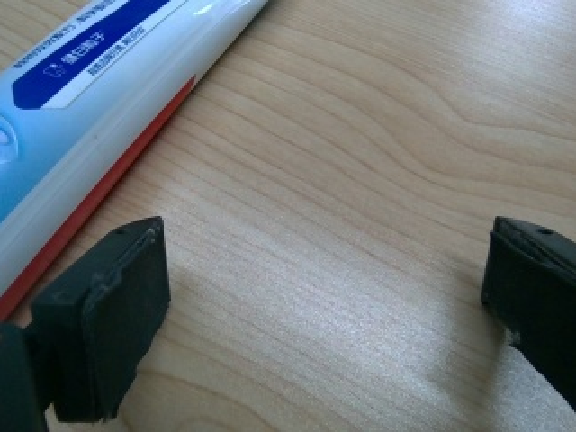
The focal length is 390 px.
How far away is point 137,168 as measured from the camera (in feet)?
0.41

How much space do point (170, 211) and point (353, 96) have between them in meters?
0.07

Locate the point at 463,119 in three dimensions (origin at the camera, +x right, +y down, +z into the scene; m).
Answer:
(0.059, -0.032, 0.131)

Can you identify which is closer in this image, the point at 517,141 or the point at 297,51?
the point at 517,141

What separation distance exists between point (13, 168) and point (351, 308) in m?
0.09

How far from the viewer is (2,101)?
0.302 feet

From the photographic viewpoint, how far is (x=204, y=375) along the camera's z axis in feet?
0.31

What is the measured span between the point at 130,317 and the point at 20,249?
0.04 meters

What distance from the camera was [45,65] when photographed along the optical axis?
0.10 m

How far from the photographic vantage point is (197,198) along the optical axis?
11.9 cm

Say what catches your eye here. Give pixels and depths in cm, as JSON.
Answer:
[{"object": "blue-and-white toothpaste tube", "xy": [44, 116], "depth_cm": 9.3}]

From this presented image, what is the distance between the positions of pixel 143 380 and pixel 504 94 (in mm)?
145

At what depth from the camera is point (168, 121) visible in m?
0.13

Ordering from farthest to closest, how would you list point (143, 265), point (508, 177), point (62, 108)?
point (508, 177) > point (62, 108) > point (143, 265)

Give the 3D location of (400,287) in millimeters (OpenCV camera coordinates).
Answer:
(30, 19, 105)

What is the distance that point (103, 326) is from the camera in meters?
0.06

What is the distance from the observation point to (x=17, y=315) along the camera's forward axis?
0.09 meters

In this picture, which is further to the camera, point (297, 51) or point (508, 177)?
point (297, 51)
